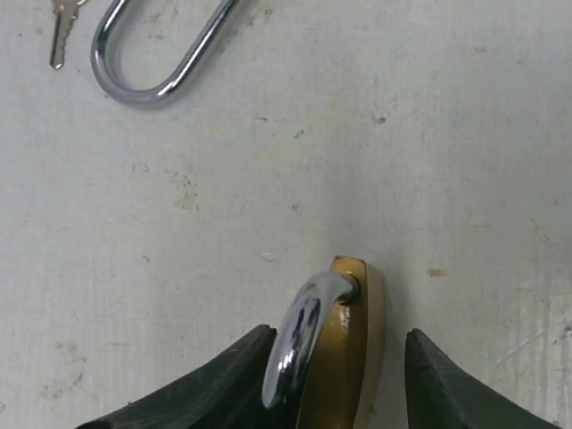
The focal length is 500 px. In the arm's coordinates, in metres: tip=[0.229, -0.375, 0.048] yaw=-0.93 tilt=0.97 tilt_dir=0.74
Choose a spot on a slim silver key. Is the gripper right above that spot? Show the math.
Slim silver key: at (61, 29)
Spot straight below the gripper: (340, 337)
Gap right in the image: about -0.129 m
Gap up in the image: about 0.127 m
Image right, in the arm's axes = (cos(yaw), sin(yaw)) = (cos(-0.93), sin(-0.93)) = (0.598, -0.802)
Image up, in the arm's axes = (-sin(yaw), cos(yaw)) = (0.802, 0.598)
Move = gap right * image right + gap up * image up = -0.129 * (0.598, -0.802) + 0.127 * (0.802, 0.598) = (0.025, 0.179) m
New position = tip + move = (0.229, -0.375) + (0.025, 0.179) = (0.254, -0.196) m
Distance to move = sqrt(0.025^2 + 0.179^2) = 0.181 m
Lined up (within 0.02 m)? 0.181 >= 0.02, so no
